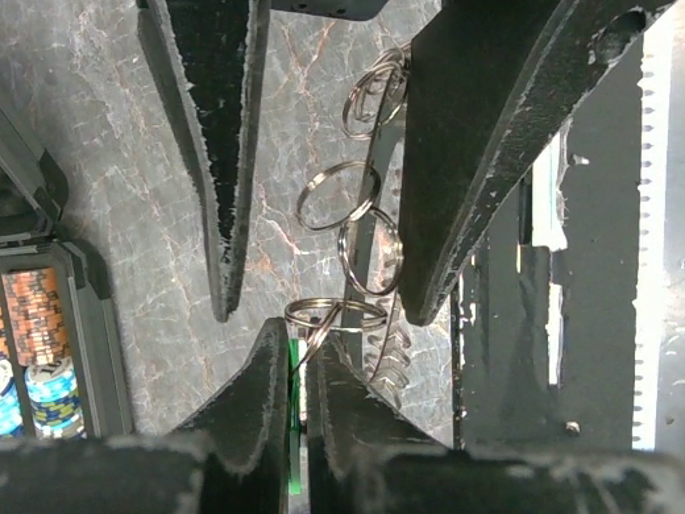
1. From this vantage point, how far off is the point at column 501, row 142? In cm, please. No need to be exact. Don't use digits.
eleven centimetres
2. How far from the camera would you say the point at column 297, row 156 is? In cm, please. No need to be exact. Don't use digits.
forty-one centimetres
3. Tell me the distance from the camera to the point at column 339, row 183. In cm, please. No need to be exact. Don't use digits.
forty-one centimetres
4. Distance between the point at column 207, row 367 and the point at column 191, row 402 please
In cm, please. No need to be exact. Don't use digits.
four centimetres
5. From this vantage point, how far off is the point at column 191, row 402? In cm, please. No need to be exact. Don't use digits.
forty-six centimetres
